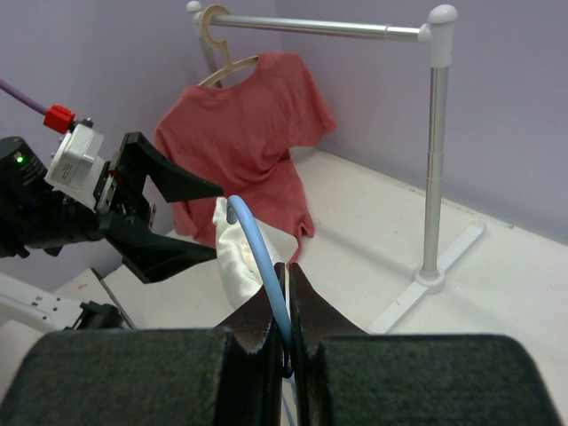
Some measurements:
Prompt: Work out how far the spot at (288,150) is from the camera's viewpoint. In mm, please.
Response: That's 1034 millimeters.

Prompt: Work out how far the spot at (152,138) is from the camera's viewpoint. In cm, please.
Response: I'd say 85 centimeters.

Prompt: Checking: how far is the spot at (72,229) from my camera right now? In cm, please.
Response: Approximately 35 centimeters.

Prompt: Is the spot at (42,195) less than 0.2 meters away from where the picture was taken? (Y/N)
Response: N.

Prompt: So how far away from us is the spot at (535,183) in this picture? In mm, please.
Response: The spot at (535,183) sits about 693 millimeters away.

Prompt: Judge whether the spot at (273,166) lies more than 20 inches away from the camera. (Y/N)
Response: Y.

